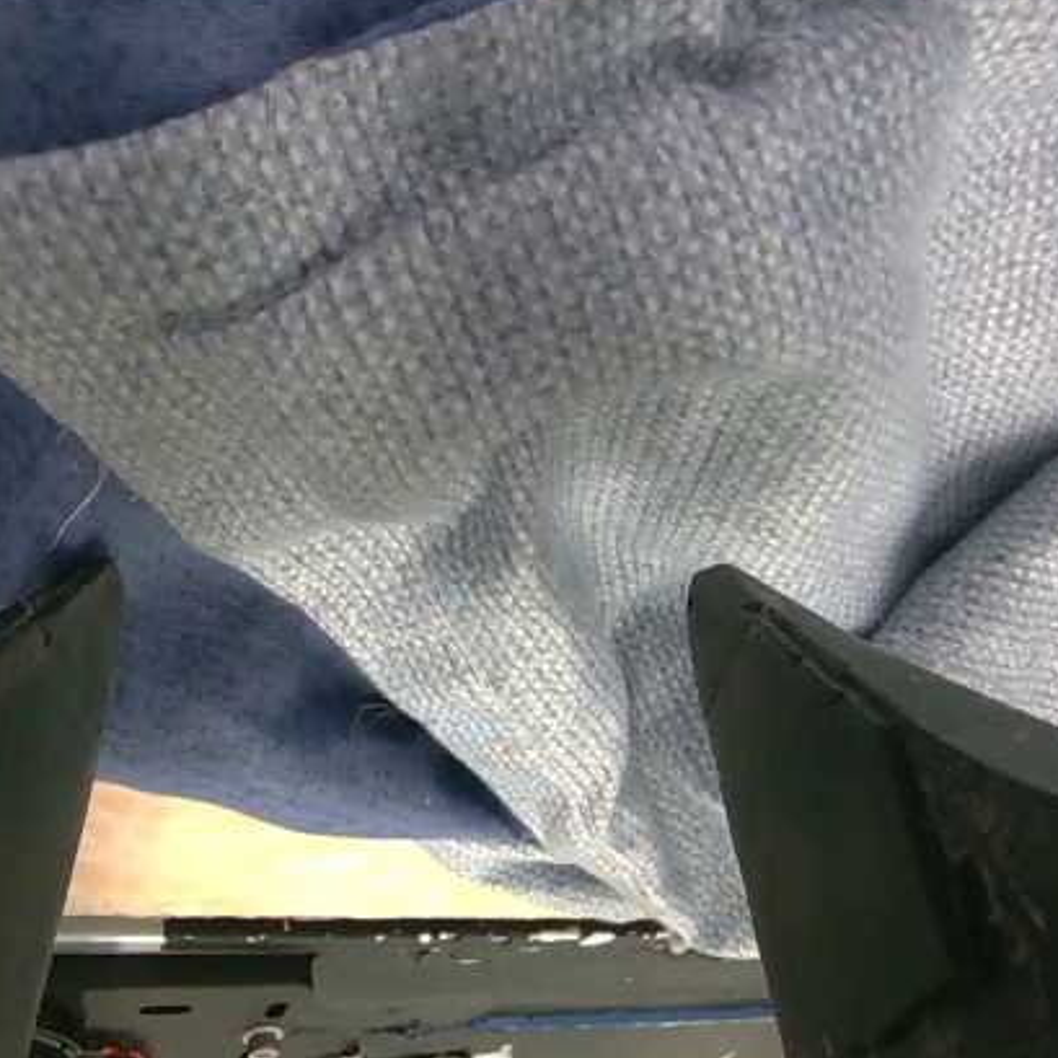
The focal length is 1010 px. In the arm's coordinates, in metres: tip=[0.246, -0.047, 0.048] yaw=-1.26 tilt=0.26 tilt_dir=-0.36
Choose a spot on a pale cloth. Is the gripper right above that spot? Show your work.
Pale cloth: pixel (596, 306)
Going straight down, the gripper lands at: (407, 592)
Gap right in the image ~ 0.019 m
Gap up in the image ~ 0.055 m
Image right, in the arm's axes = (cos(yaw), sin(yaw)) = (cos(-1.26), sin(-1.26)) = (0.306, -0.952)
Image up, in the arm's axes = (-sin(yaw), cos(yaw)) = (0.952, 0.306)
Move = gap right * image right + gap up * image up = 0.019 * (0.306, -0.952) + 0.055 * (0.952, 0.306) = (0.058, -0.001) m
New position = tip + move = (0.246, -0.047) + (0.058, -0.001) = (0.304, -0.048) m
Distance to move = sqrt(0.058**2 + (-0.001)**2) = 0.058 m
Lined up (within 0.02 m)? 0.058 >= 0.02, so no
